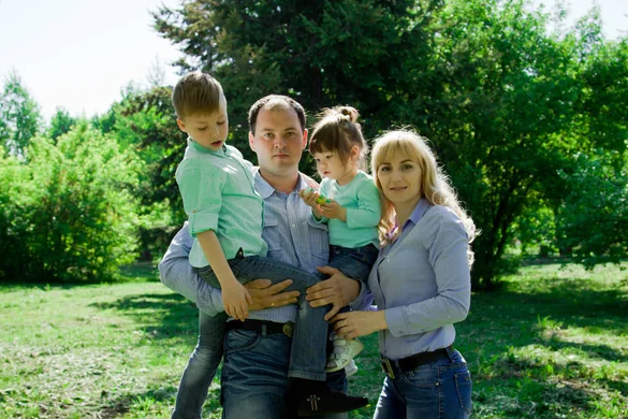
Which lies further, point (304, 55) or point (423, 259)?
point (304, 55)

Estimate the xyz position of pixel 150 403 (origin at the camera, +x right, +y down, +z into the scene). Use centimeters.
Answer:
(-164, 195, 613)

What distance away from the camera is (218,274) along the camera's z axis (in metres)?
2.40

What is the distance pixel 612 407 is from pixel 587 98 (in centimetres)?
1680

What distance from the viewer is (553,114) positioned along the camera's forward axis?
1803cm

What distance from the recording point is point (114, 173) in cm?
2503

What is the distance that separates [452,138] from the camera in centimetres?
1613

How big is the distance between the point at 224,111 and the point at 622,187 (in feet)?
38.6

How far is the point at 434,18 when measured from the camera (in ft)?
45.7

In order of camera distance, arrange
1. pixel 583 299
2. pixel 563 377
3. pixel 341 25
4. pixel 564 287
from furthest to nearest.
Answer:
1. pixel 564 287
2. pixel 583 299
3. pixel 341 25
4. pixel 563 377

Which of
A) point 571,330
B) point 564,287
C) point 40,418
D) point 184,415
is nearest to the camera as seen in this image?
point 184,415

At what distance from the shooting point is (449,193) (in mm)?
2725

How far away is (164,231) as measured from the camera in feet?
54.8

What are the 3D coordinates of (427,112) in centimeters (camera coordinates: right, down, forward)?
(251, -214, 1345)

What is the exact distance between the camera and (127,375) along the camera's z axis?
7.44m

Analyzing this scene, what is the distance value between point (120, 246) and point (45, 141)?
624 centimetres

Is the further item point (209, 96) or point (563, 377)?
point (563, 377)

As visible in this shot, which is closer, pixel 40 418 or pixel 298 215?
pixel 298 215

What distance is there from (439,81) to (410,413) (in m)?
12.8

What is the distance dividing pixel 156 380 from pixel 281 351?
17.2 feet

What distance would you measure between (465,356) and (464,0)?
15.6 meters

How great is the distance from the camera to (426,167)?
268cm

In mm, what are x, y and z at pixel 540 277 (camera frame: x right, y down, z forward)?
(8214, 2472, 22128)
